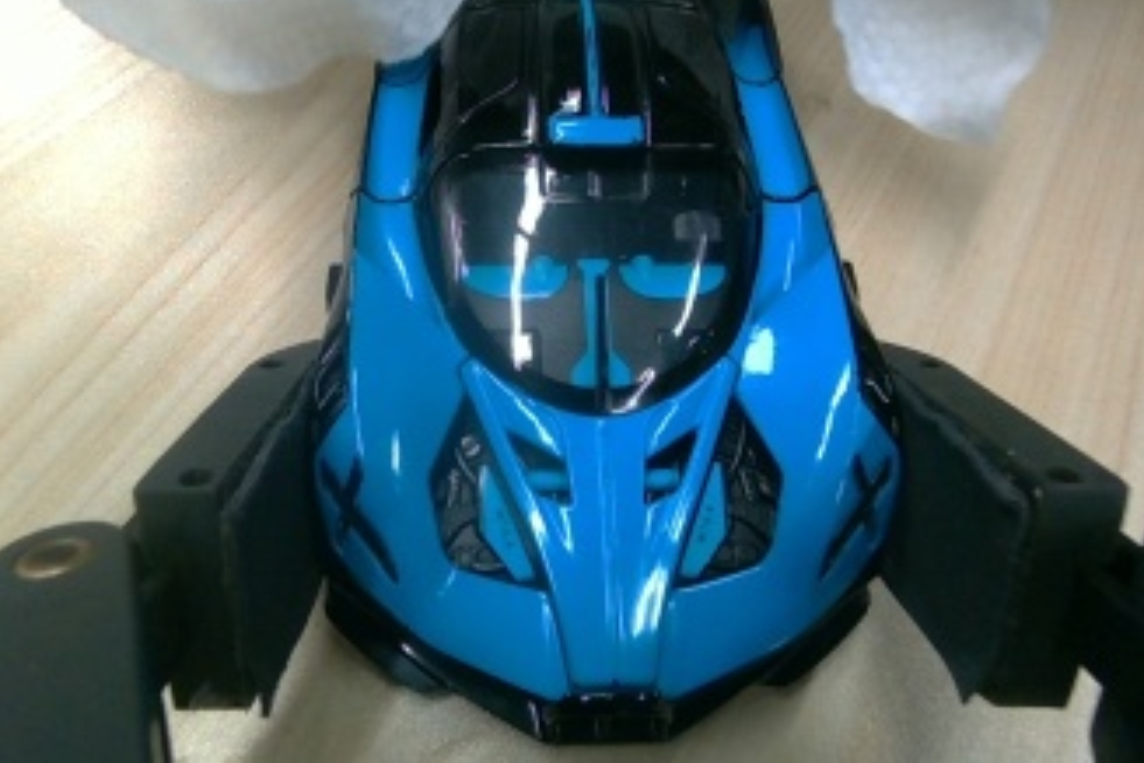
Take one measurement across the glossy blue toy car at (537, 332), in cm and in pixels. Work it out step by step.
Real size ≈ 6.3 cm
Edges: (330, 332), (865, 332)
Apparent size = 865 - 330 = 535 px
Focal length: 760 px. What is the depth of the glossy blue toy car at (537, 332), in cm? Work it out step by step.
Distance = focal length · real size / apparent size = 760 · 6.3 / 535 = 8.9 cm
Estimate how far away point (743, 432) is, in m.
0.086
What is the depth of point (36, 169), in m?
0.135
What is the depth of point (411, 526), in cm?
8.1
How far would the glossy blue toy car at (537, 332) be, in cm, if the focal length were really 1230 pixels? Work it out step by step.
Distance = focal length · real size / apparent size = 1230 · 6.3 / 535 = 14.5 cm
